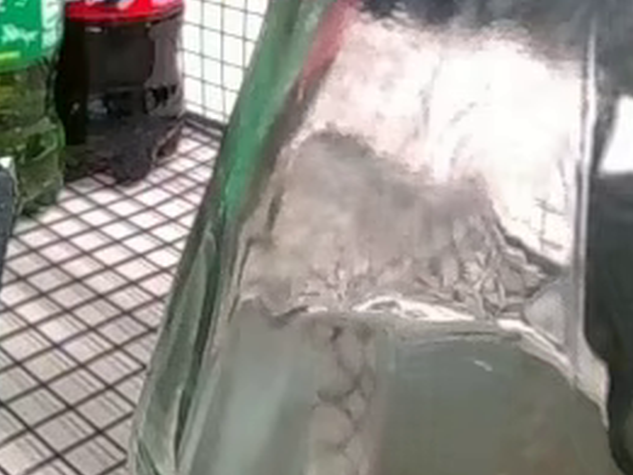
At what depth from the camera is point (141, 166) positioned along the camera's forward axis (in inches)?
14.66

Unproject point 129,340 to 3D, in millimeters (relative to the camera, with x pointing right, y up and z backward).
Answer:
(-53, -29, -274)

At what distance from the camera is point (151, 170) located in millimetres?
381

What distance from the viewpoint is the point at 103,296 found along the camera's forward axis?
29.4 centimetres

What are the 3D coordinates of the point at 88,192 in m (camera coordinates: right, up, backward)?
(-0.087, 0.017, -0.360)

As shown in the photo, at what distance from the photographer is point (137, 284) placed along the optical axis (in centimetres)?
30.3

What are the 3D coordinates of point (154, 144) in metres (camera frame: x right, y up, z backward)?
(-0.064, 0.037, -0.374)

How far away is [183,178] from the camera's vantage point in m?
0.379

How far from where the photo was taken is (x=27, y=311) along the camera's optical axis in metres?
0.283

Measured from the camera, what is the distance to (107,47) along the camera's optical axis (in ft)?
1.123

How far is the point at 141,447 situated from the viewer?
7.7cm

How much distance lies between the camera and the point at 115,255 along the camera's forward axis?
31.9cm
